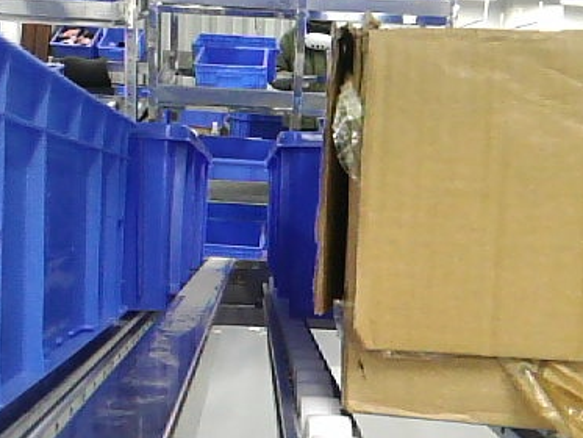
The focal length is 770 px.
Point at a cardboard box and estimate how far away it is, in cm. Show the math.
Position in the image: (554, 202)
Endpoints: (539, 426), (541, 33)
Size in pixels = sqrt((541 - 539)^2 + (426 - 33)^2) = 393 px
Physical size ≈ 19.1 cm
Distance from the camera = focal length * physical size / size in pixels = 770 * 19.1 / 393 = 37.4 cm
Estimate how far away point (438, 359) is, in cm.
39.6
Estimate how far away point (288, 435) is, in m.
0.412
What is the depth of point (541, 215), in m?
0.380
